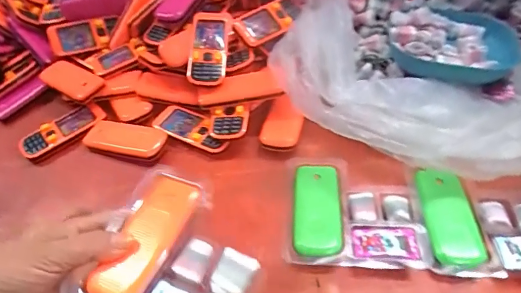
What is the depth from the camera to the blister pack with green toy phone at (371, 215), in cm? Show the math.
Opposite edges: (286, 254), (433, 254)
Actual span parallel to the image plane ≈ 14.2 cm
Span in pixels = 433 - 286 = 147 px
Focal length ≈ 390 px
Depth = focal length · actual span / span in pixels = 390 · 14.2 / 147 = 37.7 cm
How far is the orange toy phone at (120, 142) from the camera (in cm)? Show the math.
Opposite edges: (87, 133), (163, 145)
Actual span parallel to the image plane ≈ 9.4 cm
Span in pixels = √((163 - 87)² + (145 - 133)²) = 77 px
Depth = focal length · actual span / span in pixels = 390 · 9.4 / 77 = 47.6 cm
